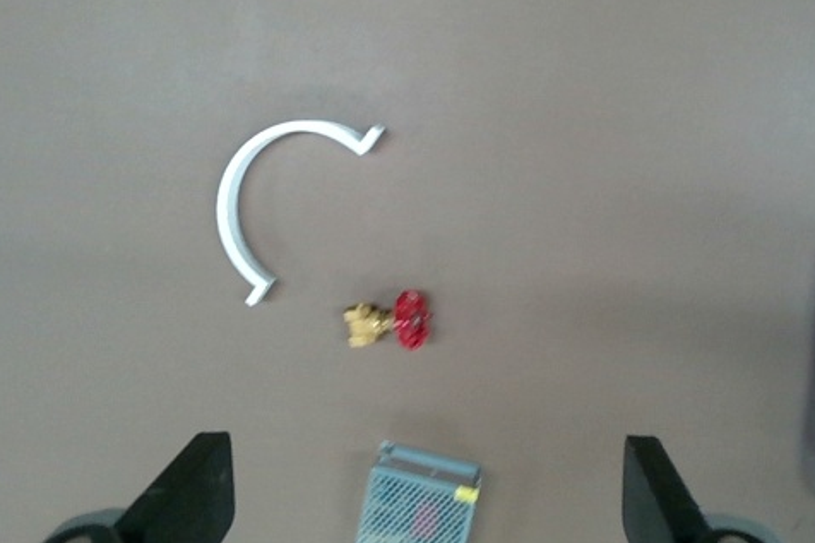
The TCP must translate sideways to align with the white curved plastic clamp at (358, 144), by 8.7 cm to the left.
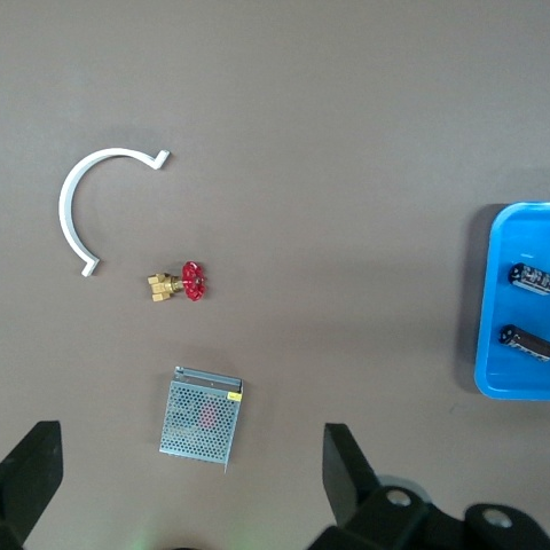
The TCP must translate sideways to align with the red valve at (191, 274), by 2.7 cm to the left.
